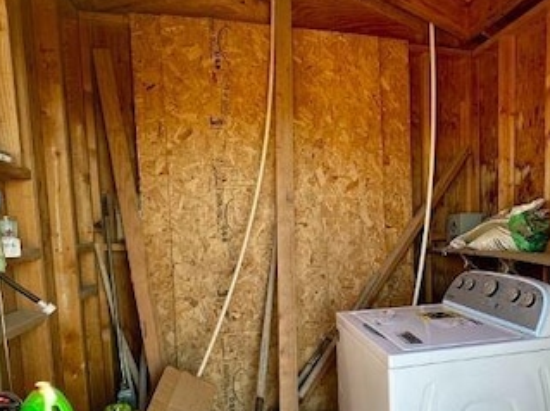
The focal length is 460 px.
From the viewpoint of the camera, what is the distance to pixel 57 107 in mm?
2092

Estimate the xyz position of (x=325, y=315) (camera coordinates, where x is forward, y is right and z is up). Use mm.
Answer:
(2544, 289, -621)

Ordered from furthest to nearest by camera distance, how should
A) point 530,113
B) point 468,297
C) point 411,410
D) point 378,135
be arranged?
point 378,135
point 530,113
point 468,297
point 411,410

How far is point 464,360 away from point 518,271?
93 centimetres

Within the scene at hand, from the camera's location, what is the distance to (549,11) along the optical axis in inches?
79.5

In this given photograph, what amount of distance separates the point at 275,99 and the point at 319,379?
1507 millimetres

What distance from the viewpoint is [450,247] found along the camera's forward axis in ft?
7.19

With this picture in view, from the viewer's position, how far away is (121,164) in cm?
250

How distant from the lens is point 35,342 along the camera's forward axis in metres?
1.73

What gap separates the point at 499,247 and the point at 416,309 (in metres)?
0.50

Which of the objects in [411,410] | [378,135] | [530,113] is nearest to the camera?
[411,410]

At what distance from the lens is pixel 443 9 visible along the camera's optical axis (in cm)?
256

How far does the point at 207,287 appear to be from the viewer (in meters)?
2.52

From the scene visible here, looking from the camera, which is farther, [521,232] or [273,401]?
[273,401]

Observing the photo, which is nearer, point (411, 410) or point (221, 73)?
point (411, 410)

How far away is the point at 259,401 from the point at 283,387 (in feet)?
1.05

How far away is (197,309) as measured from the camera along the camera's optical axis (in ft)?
8.21

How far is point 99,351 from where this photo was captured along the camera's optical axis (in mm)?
2445

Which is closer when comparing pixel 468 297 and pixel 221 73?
pixel 468 297

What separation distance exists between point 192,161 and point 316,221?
71 cm

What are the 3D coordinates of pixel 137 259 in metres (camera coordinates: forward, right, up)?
(2.43, -0.66, -0.28)

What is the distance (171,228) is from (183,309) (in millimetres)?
424

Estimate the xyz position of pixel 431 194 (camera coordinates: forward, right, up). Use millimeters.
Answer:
(2522, 888, 60)
